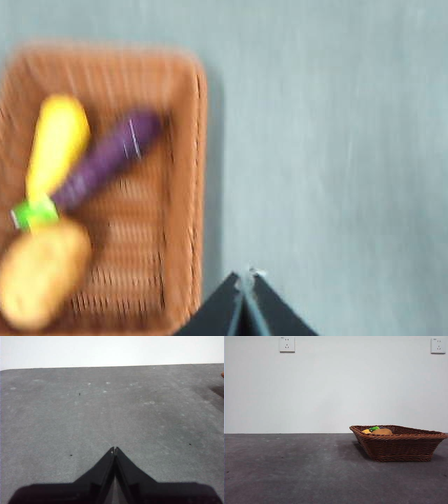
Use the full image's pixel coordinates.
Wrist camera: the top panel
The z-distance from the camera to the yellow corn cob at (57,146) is forty-five centimetres.
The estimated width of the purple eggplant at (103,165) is three centimetres.
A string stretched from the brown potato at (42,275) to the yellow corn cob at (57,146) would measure thirteen centimetres.
